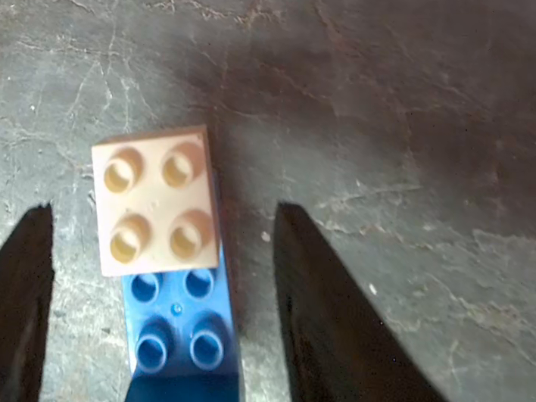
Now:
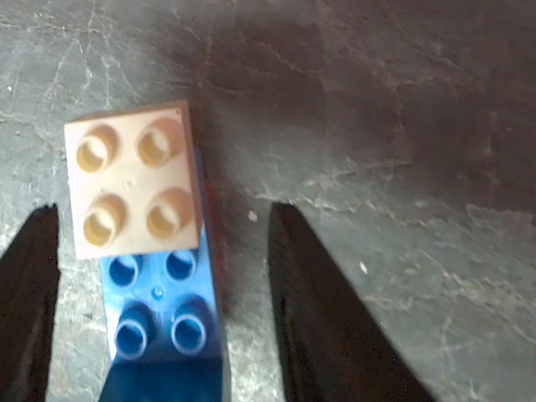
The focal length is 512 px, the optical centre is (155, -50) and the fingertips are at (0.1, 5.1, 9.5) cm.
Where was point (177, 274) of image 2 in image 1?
[196, 292]
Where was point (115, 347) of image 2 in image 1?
[136, 361]
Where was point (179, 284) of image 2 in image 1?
[197, 301]
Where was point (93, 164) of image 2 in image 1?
[119, 185]
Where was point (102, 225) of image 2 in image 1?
[127, 244]
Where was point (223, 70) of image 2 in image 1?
[238, 94]
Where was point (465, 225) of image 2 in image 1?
[472, 250]
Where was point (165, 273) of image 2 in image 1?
[184, 291]
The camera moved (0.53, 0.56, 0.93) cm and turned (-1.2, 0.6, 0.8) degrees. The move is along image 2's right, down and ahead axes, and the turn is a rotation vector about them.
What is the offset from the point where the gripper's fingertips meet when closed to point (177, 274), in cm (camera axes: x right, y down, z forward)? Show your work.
In image 1: (196, 292)
Lens distortion: small
With the camera's turn undone = (196, 292) rotated by (1.2, -0.6, -0.8) degrees = (195, 276)
Parallax in x = 195 - 177 = 18 px
Pixels from centre = 195 - 155 = 40 px
Depth = (focal length × move right - pixels from centre × move ahead) / parallax = (512 × 0.53 - 40 × 0.93) / 18 = (271.36 - 37.2) / 18 = 234.16 / 18 = 13.0 cm
Right of the camera ≈ 0.6 cm
Down from the camera ≈ 7.7 cm
From the fingertips = (right, down, depth) - fingertips = (0.6, 7.7, 13.0) - (0.1, 5.1, 9.5) = (0.5, 2.6, 3.5) cm
Between the fingers? no
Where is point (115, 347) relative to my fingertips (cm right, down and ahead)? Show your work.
In image 1: (136, 361)
Lens distortion: small
With the camera's turn undone = (136, 361) rotated by (1.2, -0.6, -0.8) degrees = (137, 344)
Parallax in x = 137 - 115 = 22 px
Pixels from centre = 137 - 155 = -18 px
Depth = (focal length × move right - pixels from centre × move ahead) / parallax = (512 × 0.53 - (-18) × 0.93) / 22 = (271.36 - (-16.74)) / 22 = 288.1 / 22 = 13.1 cm
Right of the camera ≈ -1.0 cm
Down from the camera ≈ 9.5 cm
From the fingertips = (right, down, depth) - fingertips = (-1.0, 9.5, 13.1) - (0.1, 5.1, 9.5) = (-1.1, 4.4, 3.6) cm
Between the fingers? no
